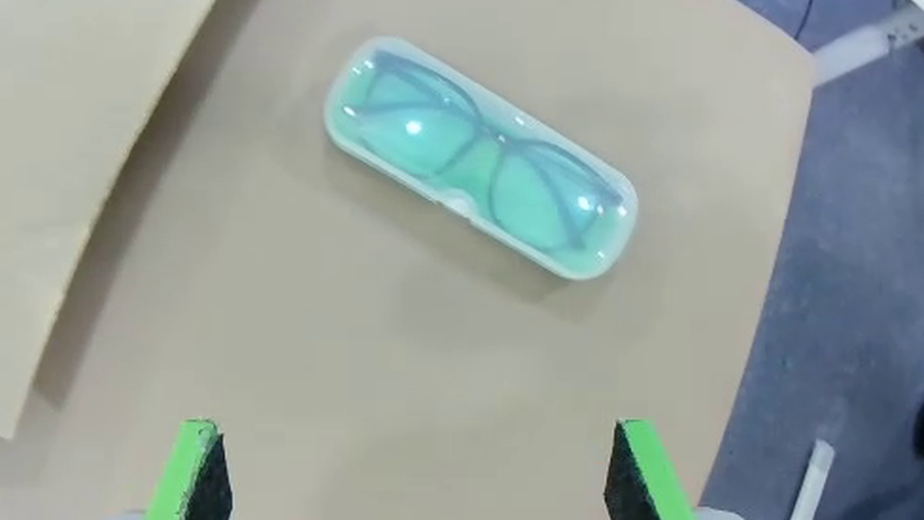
Query: What does the mint-green translucent oblong case at <401, 108> measure lengthwise? I need it in centimetres. Digits only.
Result: 16.0
Query: 10 cm of clearance, enough for the mint-green translucent oblong case at <401, 108>?
Result: Yes.
